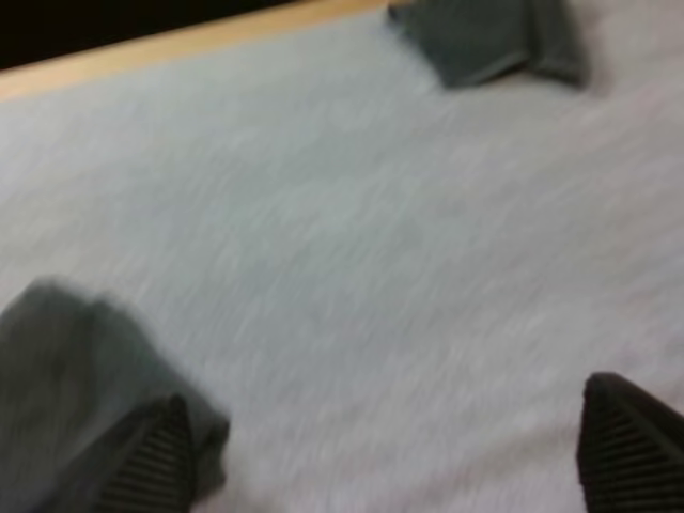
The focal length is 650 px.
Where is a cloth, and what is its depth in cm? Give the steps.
Pixel: (473, 42)
Endpoints: (414, 43), (578, 43)
Apparent size = 578 - 414 = 164 px
Real size ~ 15.6 cm
Distance from the camera = focal length * real size / apparent size = 650 * 15.6 / 164 = 61.8 cm
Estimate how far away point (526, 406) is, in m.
0.38
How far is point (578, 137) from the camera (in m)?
0.55
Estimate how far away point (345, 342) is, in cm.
41.7
